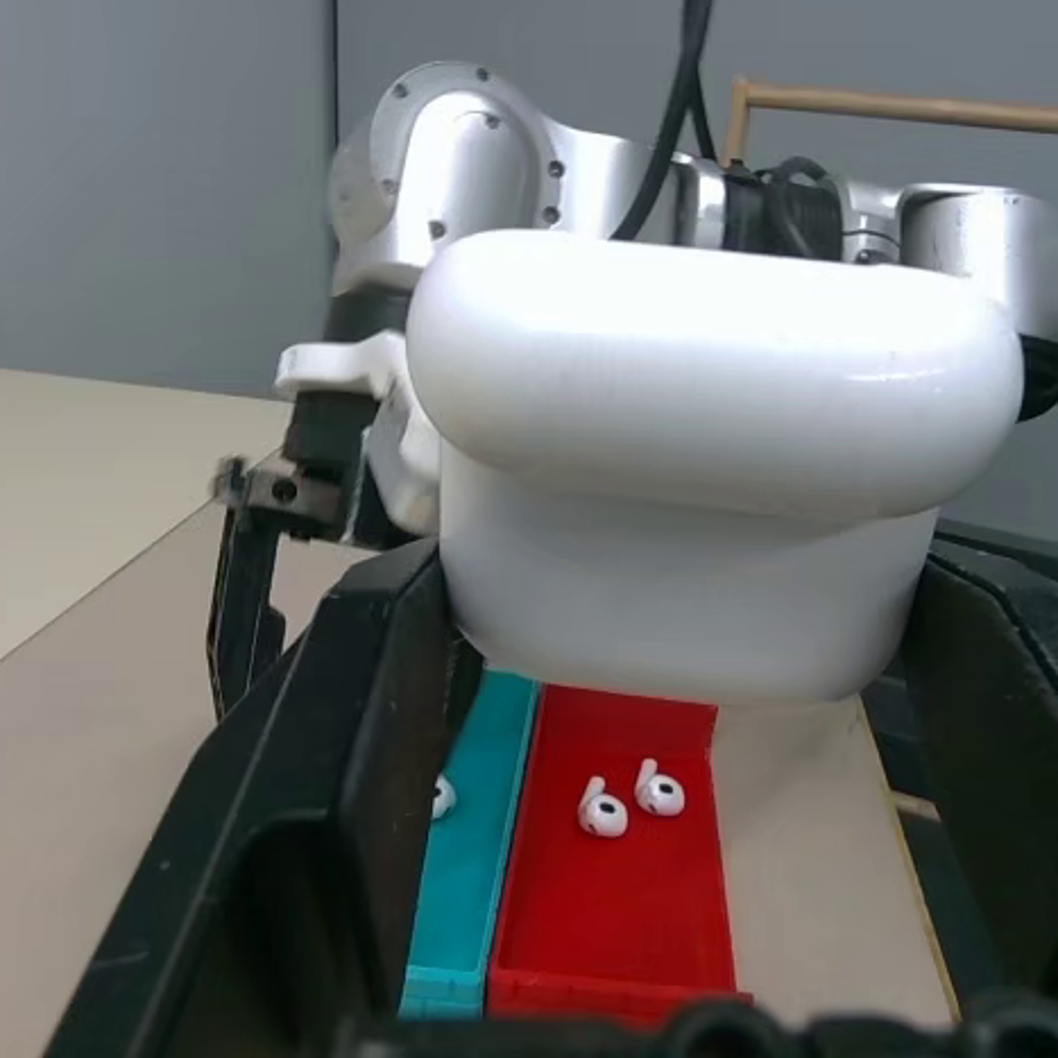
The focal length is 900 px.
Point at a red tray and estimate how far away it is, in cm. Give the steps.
Location: (615, 923)
Endpoints: (512, 849), (722, 865)
Apparent span = sqrt((722 - 512)^2 + (865 - 849)^2) = 211 px
True span ≈ 7.1 cm
Distance from the camera = focal length * true span / apparent span = 900 * 7.1 / 211 = 30.3 cm
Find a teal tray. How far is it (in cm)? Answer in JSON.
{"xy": [467, 843], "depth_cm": 30.3}
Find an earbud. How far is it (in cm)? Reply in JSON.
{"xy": [599, 814], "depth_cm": 31.0}
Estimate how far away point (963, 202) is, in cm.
30.2
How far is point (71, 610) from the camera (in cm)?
43.2
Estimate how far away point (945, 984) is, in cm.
26.2
